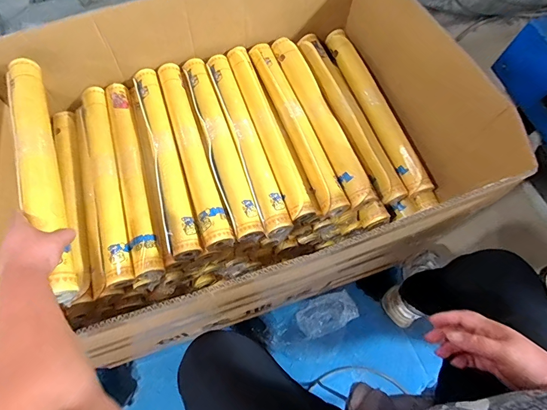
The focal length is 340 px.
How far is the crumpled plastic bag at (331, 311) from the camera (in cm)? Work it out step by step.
Edge pixels: (296, 325), (355, 303)
True size: about 18.1 cm
Size in the image = sqrt((355 - 296)^2 + (325 - 303)^2) = 63 px
Depth = focal length * true size / size in the image = 340 * 18.1 / 63 = 97.7 cm
